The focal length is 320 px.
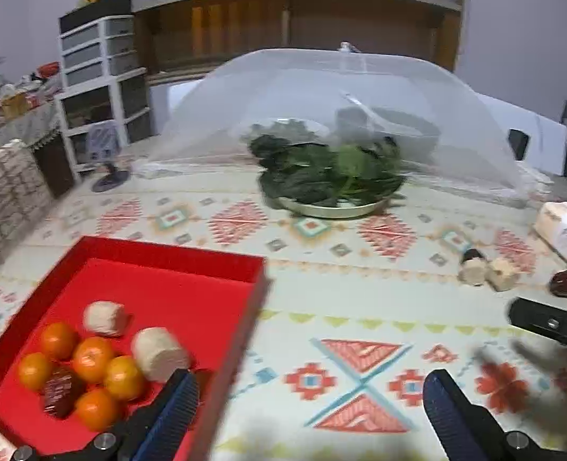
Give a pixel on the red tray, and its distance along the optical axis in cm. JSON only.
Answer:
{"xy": [167, 270], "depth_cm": 32.0}

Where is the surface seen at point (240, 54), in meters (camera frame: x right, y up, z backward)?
(-0.231, 0.894, -1.456)

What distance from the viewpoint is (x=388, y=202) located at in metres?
0.440

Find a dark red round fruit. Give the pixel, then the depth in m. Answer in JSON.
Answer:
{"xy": [565, 283], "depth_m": 0.266}

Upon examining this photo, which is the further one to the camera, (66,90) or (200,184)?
(66,90)

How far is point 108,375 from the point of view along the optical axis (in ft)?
0.617

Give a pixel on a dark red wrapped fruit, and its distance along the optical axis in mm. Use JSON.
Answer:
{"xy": [63, 391], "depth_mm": 182}

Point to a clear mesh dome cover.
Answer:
(341, 101)

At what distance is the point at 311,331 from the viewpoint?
0.258 m

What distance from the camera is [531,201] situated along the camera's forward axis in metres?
0.476

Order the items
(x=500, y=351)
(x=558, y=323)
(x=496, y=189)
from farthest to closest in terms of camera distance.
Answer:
(x=496, y=189) → (x=500, y=351) → (x=558, y=323)

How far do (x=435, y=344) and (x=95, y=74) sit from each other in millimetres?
1606

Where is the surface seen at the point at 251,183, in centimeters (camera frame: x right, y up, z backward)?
(-4.9, 7.2, -48.6)

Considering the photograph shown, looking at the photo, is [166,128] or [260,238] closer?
[260,238]

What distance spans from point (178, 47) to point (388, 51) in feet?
3.439

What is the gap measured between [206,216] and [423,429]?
344mm

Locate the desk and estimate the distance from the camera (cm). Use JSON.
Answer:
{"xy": [367, 296], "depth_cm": 28.9}

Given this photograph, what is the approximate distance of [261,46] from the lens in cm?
140.9

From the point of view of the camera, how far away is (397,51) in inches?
51.48

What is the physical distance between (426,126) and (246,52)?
125.3 centimetres

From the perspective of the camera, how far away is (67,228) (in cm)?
41.6

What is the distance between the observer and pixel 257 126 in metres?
0.601
